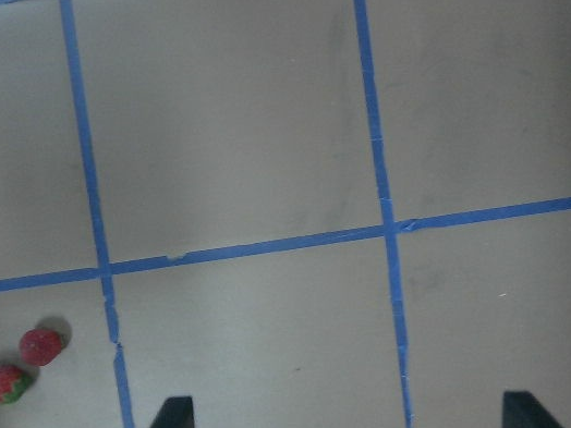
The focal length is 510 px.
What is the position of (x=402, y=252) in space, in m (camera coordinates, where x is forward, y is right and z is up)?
(0.425, 0.099, -0.032)

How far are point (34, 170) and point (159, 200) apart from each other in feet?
0.358

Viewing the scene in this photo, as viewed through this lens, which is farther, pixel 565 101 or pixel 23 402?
pixel 23 402

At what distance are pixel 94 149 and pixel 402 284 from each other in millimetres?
285

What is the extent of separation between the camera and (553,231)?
418 millimetres

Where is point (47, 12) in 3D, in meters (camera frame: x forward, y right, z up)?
(0.433, -0.199, 0.168)

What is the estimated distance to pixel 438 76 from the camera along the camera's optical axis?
41.9 centimetres

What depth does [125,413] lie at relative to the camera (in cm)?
43.9

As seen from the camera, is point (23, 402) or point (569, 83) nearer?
point (569, 83)

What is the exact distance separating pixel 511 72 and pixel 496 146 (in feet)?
0.205

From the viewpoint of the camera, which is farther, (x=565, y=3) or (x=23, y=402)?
(x=23, y=402)

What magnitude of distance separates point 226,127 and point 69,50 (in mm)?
146

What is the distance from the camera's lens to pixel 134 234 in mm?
435

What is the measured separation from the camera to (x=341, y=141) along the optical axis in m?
0.424

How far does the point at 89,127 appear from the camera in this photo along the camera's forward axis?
43.4cm

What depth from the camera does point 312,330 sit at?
0.430 meters

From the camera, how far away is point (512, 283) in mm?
421

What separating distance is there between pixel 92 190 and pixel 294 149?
0.175 m

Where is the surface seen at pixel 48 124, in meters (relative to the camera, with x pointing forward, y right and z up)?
(0.436, -0.199, 0.075)

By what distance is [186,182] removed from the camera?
1.416 ft

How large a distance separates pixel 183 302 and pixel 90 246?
92mm
